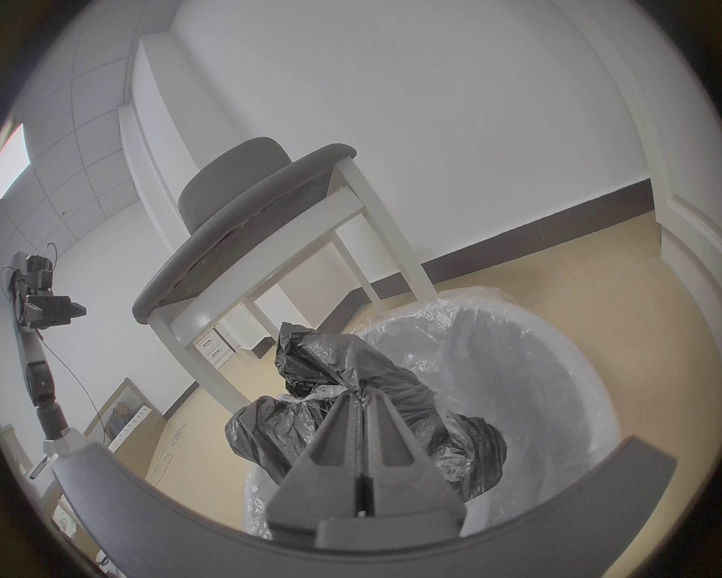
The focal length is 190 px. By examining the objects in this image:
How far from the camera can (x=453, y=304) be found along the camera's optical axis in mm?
143

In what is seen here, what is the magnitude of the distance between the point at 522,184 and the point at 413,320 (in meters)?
0.54

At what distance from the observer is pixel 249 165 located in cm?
48.3

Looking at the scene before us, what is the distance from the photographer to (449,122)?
0.39m

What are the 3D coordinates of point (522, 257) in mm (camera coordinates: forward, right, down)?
(483, 484, -94)

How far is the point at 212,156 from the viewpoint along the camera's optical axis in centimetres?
60.6

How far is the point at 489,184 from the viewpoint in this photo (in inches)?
17.17

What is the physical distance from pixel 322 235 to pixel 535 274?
1.716 feet

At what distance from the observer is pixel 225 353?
86.70 inches

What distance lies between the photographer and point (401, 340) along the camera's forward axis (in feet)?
0.57

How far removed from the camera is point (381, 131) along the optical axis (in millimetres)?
487

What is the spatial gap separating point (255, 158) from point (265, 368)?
1076 mm

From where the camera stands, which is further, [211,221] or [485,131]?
[485,131]

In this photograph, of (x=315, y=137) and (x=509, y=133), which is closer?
(x=509, y=133)

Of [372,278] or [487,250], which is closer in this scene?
[487,250]

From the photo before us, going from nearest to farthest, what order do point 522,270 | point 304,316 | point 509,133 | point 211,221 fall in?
1. point 211,221
2. point 509,133
3. point 522,270
4. point 304,316

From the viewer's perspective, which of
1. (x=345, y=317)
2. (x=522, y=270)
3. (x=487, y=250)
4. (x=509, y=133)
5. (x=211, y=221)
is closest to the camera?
(x=211, y=221)

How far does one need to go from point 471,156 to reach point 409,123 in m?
0.20

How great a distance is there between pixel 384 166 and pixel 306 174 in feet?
1.48

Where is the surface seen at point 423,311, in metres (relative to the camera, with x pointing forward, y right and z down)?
(0.162, 0.053, 0.019)

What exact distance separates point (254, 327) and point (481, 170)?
154.1cm

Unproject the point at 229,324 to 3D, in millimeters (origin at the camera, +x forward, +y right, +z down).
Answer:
(1226, -951, 252)

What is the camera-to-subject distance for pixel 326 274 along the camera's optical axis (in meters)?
0.88
